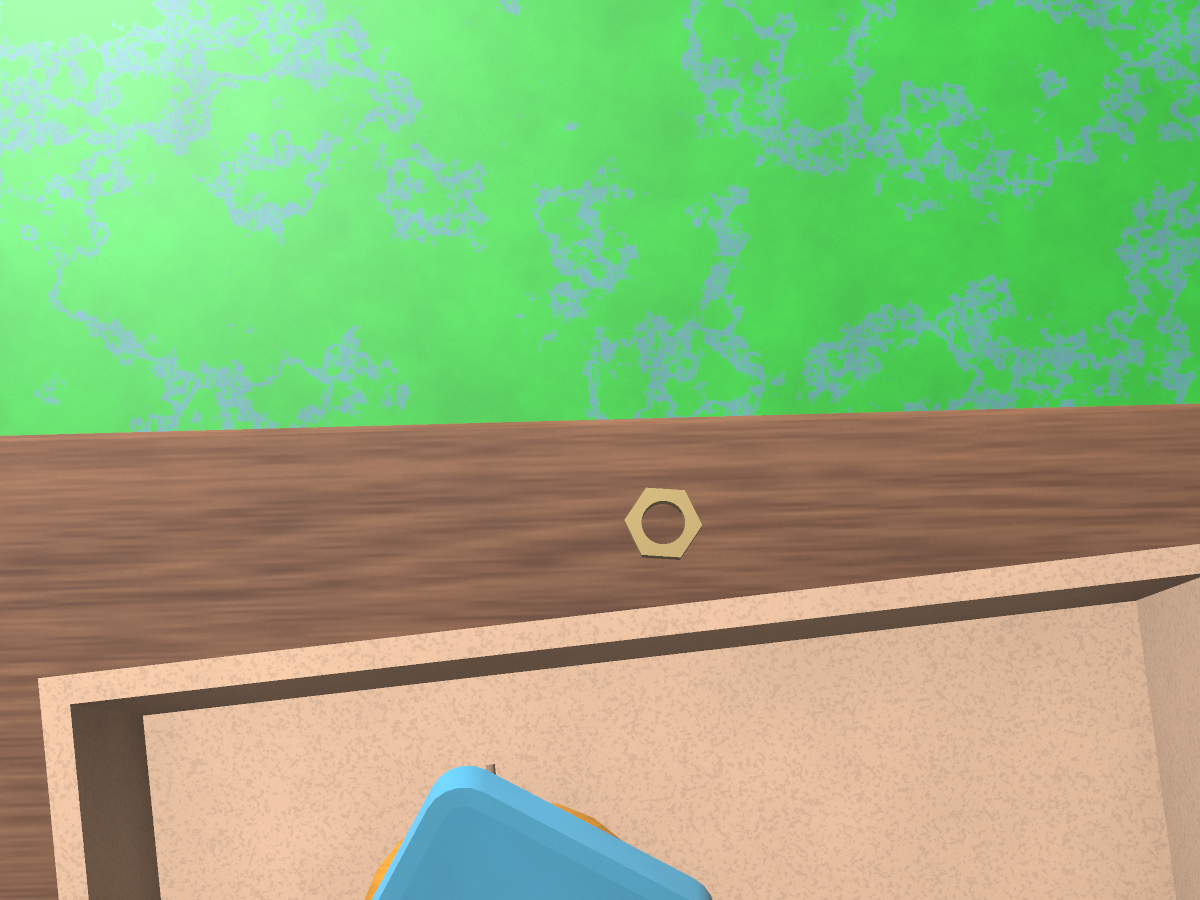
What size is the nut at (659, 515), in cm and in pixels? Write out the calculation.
Real size ~ 2.2 cm
Endpoints: (646, 489), (680, 558)
Apparent size = sqrt((680 - 646)**2 + (558 - 489)**2) = 77 px
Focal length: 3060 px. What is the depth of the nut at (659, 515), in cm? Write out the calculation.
Distance from the camera = focal length * real size / apparent size = 3060 * 2.2 / 77 = 87.4 cm
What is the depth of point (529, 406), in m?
1.59
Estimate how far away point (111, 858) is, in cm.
79.2
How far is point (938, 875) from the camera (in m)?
0.87
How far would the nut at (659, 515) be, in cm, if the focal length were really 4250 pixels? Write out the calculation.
Distance from the camera = focal length * real size / apparent size = 4250 * 2.2 / 77 = 121.4 cm
